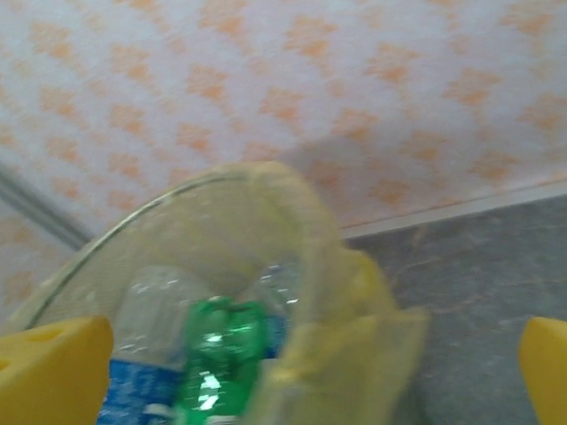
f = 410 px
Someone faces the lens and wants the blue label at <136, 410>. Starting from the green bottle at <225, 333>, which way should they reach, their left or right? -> Right
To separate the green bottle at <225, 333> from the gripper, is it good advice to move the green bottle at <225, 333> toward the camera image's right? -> No
